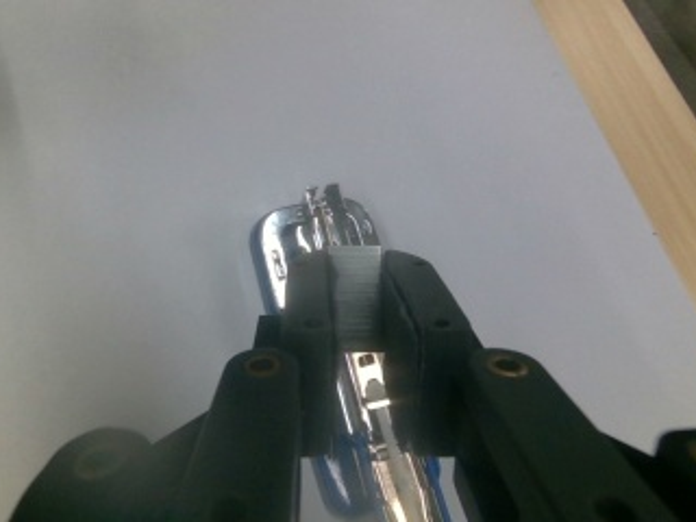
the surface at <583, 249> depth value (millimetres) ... 259
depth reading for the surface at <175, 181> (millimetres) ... 222
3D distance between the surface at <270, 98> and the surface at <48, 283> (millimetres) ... 141
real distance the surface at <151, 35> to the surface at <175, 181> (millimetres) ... 90
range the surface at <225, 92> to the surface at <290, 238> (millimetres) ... 96
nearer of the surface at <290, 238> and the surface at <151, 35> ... surface at <290, 238>
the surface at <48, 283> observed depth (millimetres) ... 195
